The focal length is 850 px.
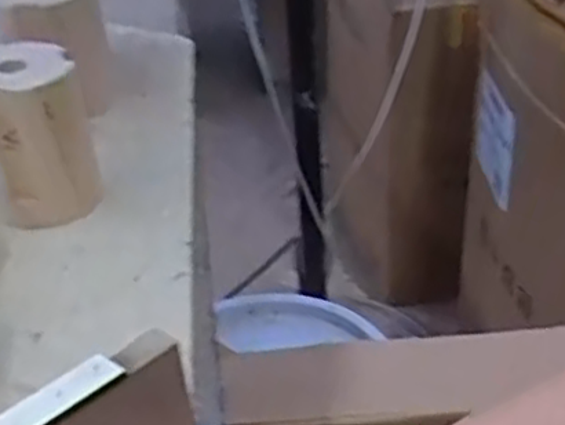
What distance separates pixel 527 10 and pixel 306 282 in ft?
1.755

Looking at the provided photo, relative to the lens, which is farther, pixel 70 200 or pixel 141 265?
pixel 70 200

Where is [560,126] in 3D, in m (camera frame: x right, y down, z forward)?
(0.319, -0.100, 0.965)

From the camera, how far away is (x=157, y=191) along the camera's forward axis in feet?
2.118

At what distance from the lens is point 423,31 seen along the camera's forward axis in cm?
132.3

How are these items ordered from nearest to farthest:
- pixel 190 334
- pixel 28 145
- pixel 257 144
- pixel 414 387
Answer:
pixel 190 334, pixel 28 145, pixel 414 387, pixel 257 144

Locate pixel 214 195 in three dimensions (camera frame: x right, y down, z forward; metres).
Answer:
(-0.157, -0.038, 2.062)

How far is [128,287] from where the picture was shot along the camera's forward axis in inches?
21.63

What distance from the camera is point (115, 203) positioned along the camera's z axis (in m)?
0.639

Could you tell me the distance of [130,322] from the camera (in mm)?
528

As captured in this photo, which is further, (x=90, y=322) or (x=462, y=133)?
(x=462, y=133)

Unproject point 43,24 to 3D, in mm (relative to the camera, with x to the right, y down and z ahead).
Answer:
(-182, -143, 707)

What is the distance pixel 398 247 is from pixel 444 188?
17.6 centimetres

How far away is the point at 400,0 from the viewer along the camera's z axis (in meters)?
1.318

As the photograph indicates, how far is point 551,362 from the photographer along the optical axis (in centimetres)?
69.5

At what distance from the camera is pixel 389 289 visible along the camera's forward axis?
1.653 metres

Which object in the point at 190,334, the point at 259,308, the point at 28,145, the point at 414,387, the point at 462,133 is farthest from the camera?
the point at 462,133

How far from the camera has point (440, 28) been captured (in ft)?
4.362

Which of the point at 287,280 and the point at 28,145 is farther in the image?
the point at 287,280

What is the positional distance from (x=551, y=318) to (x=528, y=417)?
3.044 feet

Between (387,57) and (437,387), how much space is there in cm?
82.3

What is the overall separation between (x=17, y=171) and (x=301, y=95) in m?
0.623

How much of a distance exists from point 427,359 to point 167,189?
0.256 m
